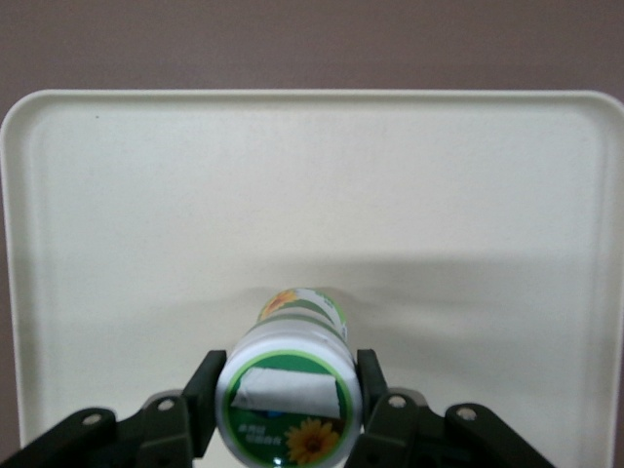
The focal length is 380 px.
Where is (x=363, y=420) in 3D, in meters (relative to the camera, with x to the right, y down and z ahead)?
(0.016, 0.063, 0.127)

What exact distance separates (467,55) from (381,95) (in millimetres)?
58

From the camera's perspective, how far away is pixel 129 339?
0.813 feet

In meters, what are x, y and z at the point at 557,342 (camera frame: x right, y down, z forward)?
(0.156, 0.070, 0.241)

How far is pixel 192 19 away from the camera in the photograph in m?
0.23

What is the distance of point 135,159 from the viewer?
237 mm

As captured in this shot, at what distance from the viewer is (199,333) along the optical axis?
0.25m

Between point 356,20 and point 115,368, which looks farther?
point 115,368

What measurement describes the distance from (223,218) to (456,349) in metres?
0.17

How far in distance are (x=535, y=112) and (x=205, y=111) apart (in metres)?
0.20

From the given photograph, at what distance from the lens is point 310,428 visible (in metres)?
0.13

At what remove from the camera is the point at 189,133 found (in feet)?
0.77

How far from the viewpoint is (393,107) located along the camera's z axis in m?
0.23

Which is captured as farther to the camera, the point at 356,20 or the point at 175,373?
the point at 175,373

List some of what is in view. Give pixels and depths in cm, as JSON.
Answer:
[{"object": "green gum", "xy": [291, 390], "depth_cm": 12.8}, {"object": "tray", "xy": [439, 195], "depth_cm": 23.4}]

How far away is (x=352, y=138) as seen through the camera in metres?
0.23

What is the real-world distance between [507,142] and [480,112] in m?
0.03
